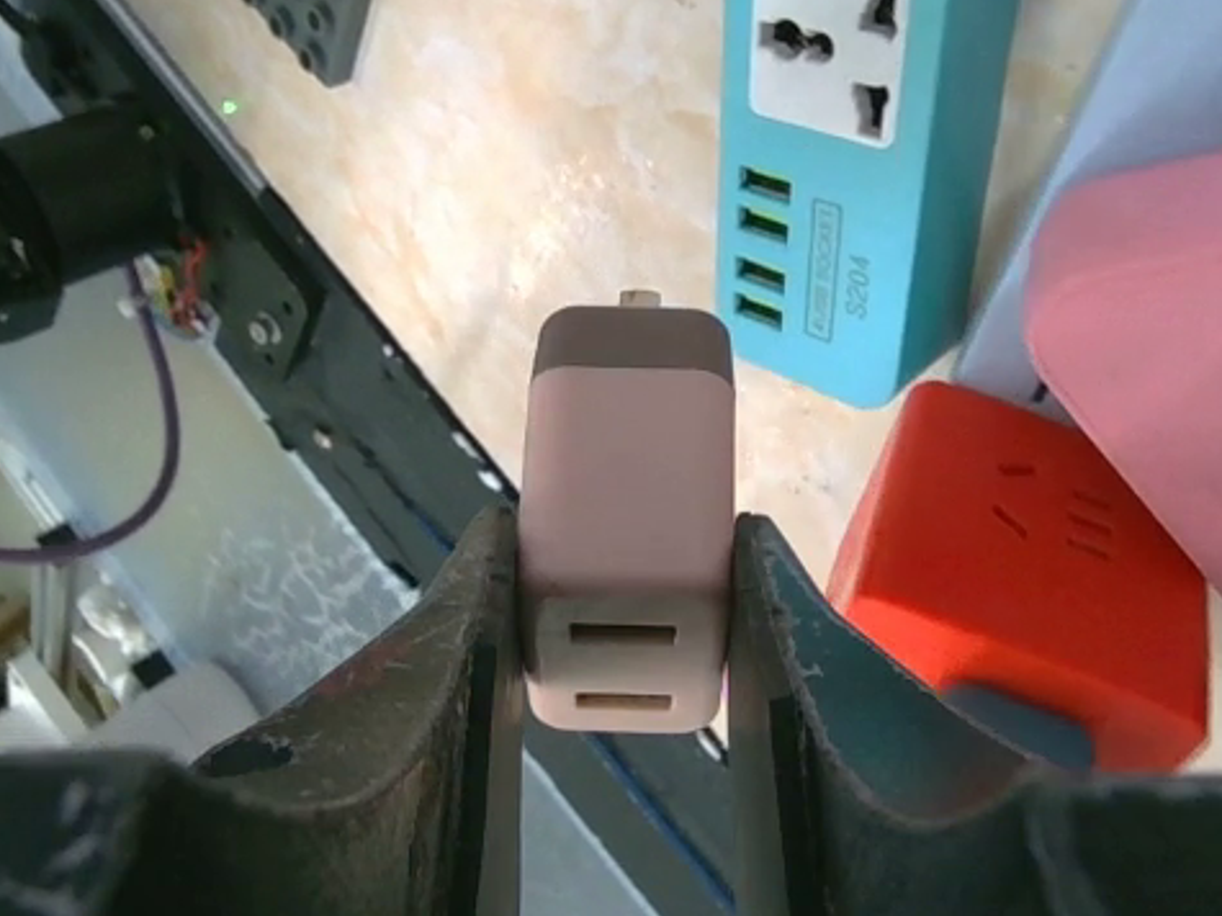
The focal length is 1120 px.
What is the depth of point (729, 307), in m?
0.260
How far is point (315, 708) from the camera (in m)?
0.083
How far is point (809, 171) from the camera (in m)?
0.228
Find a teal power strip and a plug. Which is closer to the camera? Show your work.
Teal power strip: at (870, 24), depth ~ 20.7 cm
Plug: at (626, 505), depth ~ 13.1 cm
Comparison: 13.1 < 20.7
Closer: plug
